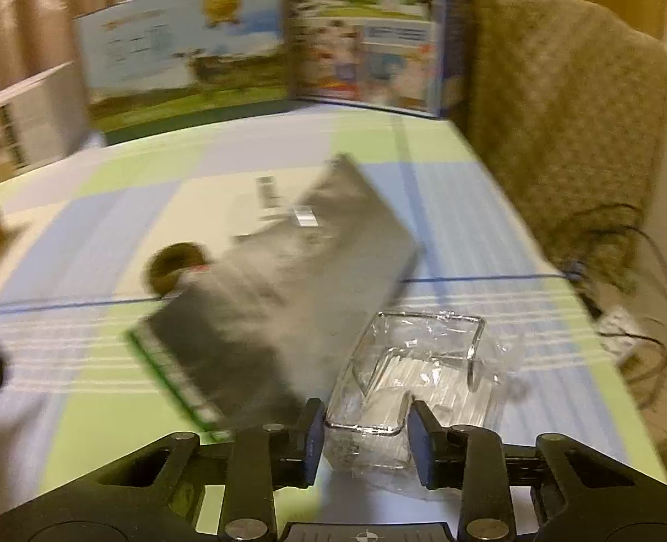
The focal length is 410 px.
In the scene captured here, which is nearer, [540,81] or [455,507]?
[455,507]

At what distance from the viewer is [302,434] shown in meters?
0.101

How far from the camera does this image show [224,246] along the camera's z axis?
0.298 metres

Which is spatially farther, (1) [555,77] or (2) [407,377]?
(1) [555,77]

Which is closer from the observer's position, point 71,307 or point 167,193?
point 71,307

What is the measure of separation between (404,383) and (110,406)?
156 millimetres

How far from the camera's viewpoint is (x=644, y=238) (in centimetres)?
65.5

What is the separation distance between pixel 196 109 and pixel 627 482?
22.68 inches

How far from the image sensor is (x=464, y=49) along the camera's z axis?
1.563 ft

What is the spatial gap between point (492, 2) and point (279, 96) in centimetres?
33.1

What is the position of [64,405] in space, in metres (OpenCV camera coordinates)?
(-0.158, 0.072, 0.192)

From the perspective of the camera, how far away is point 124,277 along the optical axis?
0.912ft

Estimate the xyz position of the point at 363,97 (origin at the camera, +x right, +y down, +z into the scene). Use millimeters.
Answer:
(37, -234, 518)

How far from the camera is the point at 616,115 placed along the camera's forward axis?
549 millimetres

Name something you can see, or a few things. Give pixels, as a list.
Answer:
- clear packet [417,372]

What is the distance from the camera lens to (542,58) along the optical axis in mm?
510

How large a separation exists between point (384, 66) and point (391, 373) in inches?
17.37

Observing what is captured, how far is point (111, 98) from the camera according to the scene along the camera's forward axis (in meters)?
0.473
